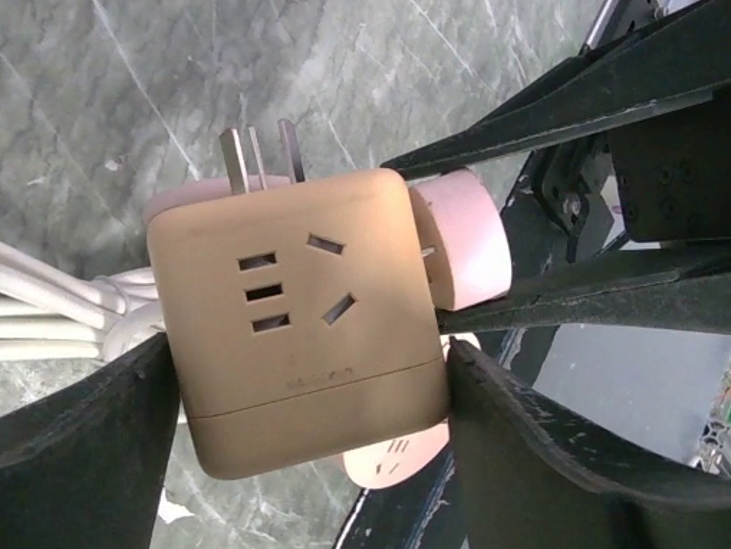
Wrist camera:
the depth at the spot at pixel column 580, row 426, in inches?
3.7
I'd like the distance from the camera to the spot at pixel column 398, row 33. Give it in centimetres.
33.1
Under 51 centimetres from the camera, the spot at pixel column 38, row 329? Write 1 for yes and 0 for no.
1
